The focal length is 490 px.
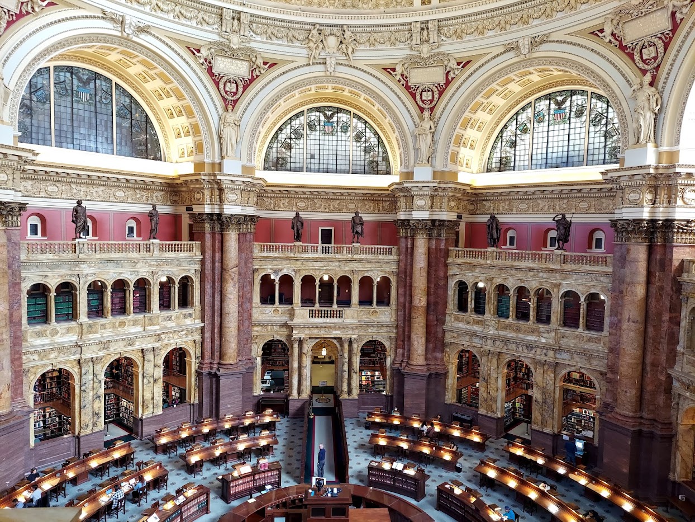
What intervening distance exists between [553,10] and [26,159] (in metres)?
25.1

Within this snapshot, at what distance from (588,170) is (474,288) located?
9008 millimetres

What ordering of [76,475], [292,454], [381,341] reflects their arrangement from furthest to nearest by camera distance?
[381,341], [292,454], [76,475]

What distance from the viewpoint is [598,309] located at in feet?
82.7

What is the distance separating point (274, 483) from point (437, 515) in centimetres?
721

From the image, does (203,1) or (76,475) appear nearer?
(76,475)

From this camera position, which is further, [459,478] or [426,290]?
[426,290]

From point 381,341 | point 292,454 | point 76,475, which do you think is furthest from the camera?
point 381,341

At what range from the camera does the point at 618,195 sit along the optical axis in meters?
22.2

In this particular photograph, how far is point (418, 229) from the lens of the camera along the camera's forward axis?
29.0 m

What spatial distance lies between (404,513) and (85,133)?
24892mm

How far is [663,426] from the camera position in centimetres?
2092

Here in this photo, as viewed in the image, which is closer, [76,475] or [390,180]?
[76,475]

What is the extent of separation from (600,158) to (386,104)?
12.4 m

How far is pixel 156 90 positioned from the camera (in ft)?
92.2

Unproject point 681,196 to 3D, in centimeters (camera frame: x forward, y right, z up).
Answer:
(2052, 1402, 272)

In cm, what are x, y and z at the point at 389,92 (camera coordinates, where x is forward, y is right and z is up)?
(2875, 245, 991)

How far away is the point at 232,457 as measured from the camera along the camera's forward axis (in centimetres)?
2427

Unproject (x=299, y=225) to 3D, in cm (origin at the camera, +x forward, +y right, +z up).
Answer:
(2988, -292, 218)

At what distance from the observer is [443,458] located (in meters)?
23.3

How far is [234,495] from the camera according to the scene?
20.8m

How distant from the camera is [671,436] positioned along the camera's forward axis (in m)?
20.9

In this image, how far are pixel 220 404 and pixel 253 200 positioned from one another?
473 inches
